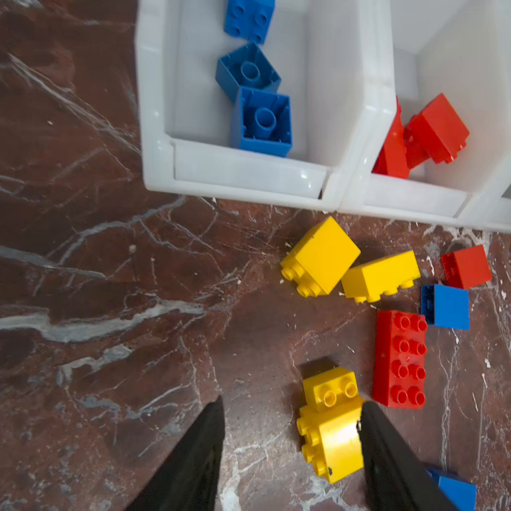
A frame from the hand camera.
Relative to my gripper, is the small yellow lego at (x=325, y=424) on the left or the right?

Right

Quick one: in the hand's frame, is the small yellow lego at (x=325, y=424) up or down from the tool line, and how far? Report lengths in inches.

3 inches down

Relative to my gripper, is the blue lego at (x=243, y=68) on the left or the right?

Left

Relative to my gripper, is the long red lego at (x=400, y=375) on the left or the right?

Right

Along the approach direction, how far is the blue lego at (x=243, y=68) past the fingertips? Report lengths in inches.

7 inches

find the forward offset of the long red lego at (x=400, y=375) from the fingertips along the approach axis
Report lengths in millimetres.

84 millimetres

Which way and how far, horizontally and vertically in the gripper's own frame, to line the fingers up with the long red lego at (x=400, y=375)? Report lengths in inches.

3 inches right, then 3 inches down

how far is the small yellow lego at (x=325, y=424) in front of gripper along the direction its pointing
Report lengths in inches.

2 inches

